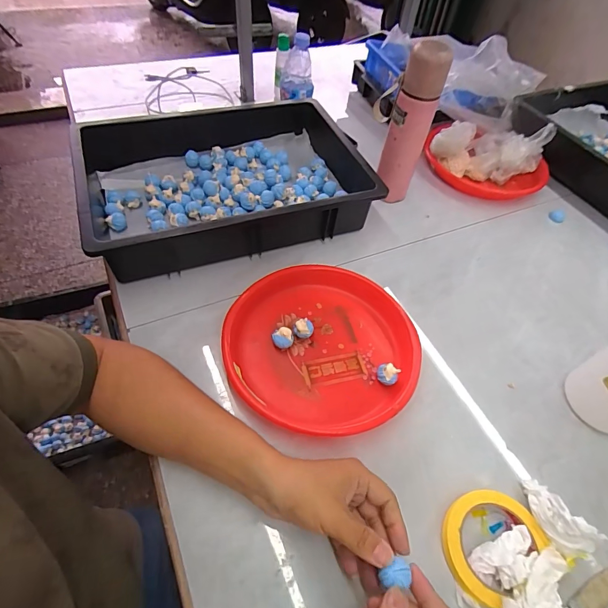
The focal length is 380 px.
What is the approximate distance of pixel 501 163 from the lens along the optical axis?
2.468ft

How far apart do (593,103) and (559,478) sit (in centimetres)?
90.5

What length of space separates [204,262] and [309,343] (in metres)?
0.214

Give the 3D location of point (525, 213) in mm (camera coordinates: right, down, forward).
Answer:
(434, -178, 736)

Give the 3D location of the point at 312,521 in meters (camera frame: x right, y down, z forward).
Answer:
(0.007, 0.191, 0.330)

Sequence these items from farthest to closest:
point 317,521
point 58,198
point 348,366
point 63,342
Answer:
point 58,198
point 348,366
point 63,342
point 317,521

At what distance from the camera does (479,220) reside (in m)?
0.719

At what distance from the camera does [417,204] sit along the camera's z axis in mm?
722

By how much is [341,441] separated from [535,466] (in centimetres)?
23.6

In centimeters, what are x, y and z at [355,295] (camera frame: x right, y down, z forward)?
(7.7, -1.2, 55.7)

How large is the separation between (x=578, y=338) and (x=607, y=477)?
0.652ft

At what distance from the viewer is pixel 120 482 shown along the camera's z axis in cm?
104.5

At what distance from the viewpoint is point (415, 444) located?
0.454 meters

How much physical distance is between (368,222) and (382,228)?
0.027 m

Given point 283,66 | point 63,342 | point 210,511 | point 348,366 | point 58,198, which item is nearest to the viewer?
point 63,342

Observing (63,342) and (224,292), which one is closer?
(63,342)

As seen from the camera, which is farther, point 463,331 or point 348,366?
point 463,331

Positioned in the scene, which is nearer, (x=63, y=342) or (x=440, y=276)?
(x=63, y=342)

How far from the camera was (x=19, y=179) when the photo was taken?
5.550 ft

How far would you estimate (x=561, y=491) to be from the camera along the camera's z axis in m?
0.435

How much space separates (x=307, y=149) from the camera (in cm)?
78.4

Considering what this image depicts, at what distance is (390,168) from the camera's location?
2.165 feet

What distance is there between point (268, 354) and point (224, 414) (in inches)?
4.91
